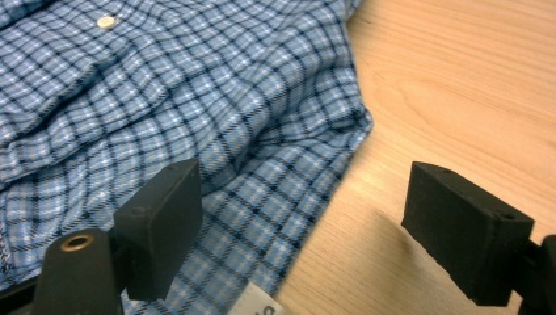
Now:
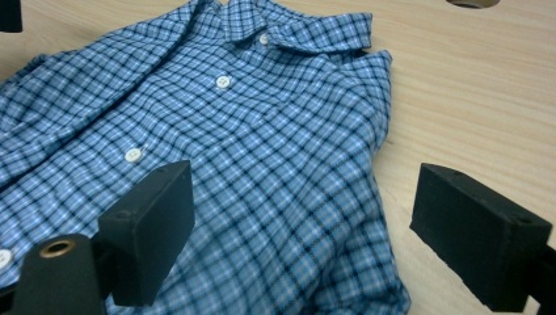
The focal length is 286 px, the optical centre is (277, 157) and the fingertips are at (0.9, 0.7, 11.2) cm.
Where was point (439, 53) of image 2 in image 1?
out of view
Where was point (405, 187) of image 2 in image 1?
[378, 55]
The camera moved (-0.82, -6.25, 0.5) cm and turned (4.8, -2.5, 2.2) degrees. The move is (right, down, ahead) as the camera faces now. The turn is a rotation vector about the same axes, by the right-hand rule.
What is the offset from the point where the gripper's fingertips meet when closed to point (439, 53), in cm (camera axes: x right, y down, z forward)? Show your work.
In image 1: out of view, so can't triangulate
Depth by eye ≈ 22.8 cm
Right of the camera ≈ 13.1 cm
Down from the camera ≈ -8.4 cm
Offset = (right, down, depth) − fingertips = (13.1, -8.4, 22.8) − (0.9, 0.7, 11.2) = (12.2, -9.1, 11.6) cm
Is that point where the fingertips would close? no
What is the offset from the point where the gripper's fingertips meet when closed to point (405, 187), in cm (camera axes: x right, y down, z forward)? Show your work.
In image 1: (378, 55)
Lens distortion: small
Corrected for the turn = (378, 55) rotated by (-4.8, 2.5, -2.2) degrees = (386, 76)
Shift in y = 76 − 187 = -111 px
Pixels from centre = 76 − 157 = -81 px
Depth = (focal length × move down − pixels from centre × move ahead) / shift = (286 × (-6.25) − (-81) × 0.5) / (-111) = (-1787.5 − (-40.5)) / (-111) = -1747 / (-111) = 15.7 cm
Right of the camera = (x − centre x) × depth / focal length = (405 − 277) × 15.7 / 286 = 7.0 cm
Down from the camera = (y − centre y) × depth / focal length = (187 − 157) × 15.7 / 286 = 1.6 cm
Offset = (right, down, depth) − fingertips = (7.0, 1.6, 15.7) − (0.9, 0.7, 11.2) = (6.1, 0.9, 4.5) cm
Is that point where the fingertips would close? no
